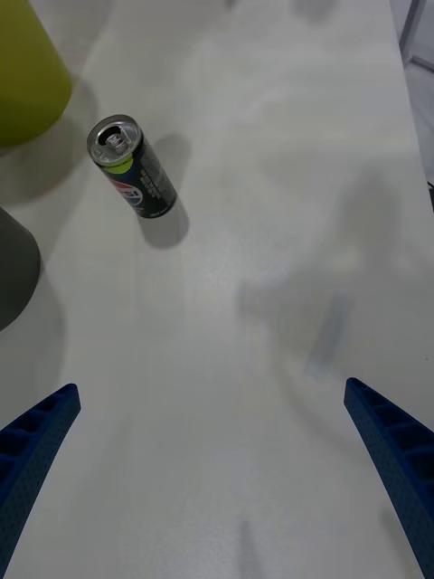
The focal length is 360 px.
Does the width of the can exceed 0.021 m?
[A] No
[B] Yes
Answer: [B]
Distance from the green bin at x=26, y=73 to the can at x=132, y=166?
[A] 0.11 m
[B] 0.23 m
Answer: [B]
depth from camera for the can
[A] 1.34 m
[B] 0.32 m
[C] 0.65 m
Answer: [B]
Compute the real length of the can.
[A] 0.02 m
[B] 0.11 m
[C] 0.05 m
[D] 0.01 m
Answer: [B]
